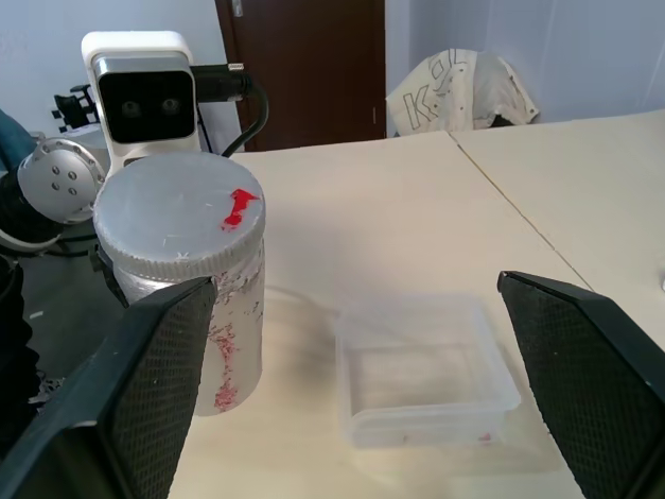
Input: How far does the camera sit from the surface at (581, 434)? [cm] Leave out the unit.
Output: 7
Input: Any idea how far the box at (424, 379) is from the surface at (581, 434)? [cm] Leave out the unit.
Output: 24
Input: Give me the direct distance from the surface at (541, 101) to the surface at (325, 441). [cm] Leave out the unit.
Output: 109
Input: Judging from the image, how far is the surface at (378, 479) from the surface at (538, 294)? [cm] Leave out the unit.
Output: 21
